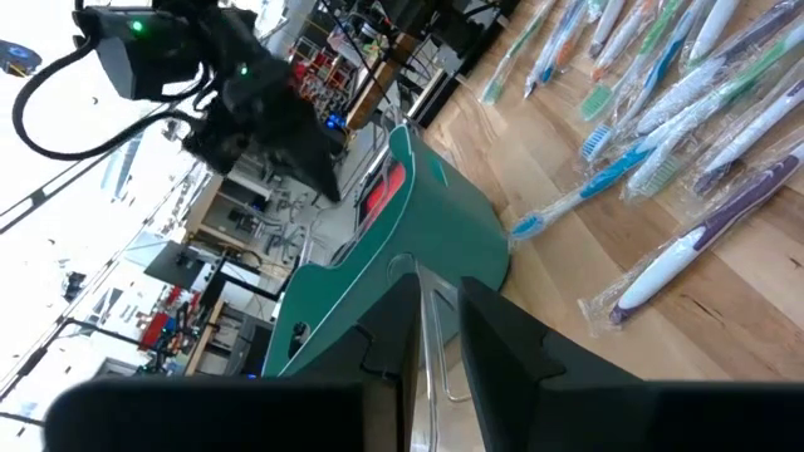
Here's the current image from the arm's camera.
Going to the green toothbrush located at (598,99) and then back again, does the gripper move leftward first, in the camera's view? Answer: no
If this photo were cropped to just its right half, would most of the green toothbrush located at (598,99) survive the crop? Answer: yes
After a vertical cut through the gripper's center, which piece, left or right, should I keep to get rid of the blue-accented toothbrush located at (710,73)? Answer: left
